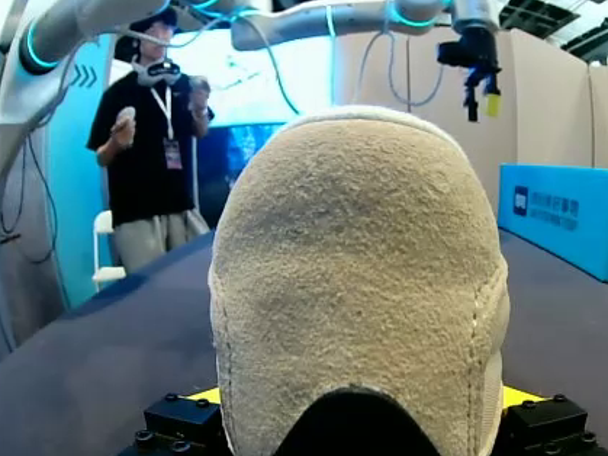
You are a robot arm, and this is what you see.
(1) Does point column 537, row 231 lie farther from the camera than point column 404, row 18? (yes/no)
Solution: no
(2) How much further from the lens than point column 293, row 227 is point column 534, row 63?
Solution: 122.3 cm
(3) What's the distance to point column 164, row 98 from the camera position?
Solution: 99.6 cm
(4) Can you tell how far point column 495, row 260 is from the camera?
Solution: 6.4 cm
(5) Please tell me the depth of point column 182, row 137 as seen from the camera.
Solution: 108.1 cm
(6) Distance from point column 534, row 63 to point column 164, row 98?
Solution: 198.5 cm
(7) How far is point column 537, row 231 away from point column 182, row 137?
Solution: 115.1 cm
